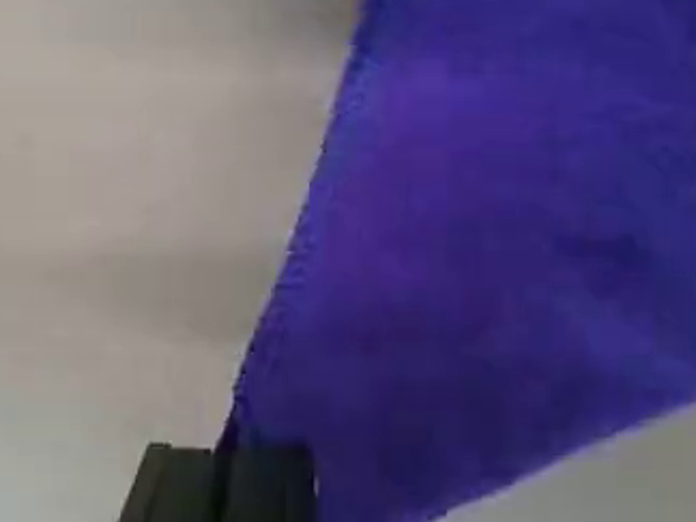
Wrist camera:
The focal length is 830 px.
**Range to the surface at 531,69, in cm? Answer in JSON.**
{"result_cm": 21.2}

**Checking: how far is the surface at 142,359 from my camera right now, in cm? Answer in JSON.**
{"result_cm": 28.4}

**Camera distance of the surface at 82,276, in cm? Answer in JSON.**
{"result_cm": 27.3}

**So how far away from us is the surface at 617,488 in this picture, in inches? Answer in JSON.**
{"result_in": 10.5}

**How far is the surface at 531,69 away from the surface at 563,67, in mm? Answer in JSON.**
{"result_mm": 8}

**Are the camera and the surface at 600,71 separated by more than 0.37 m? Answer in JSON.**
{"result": false}

